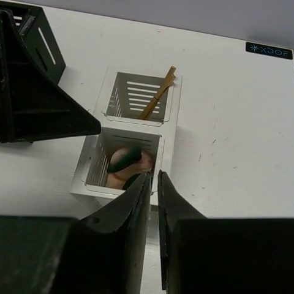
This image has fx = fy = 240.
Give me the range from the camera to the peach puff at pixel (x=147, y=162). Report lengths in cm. 34.1 cm
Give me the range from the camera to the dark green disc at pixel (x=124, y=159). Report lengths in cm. 32.5 cm
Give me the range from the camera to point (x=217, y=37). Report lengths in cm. 56.0 cm
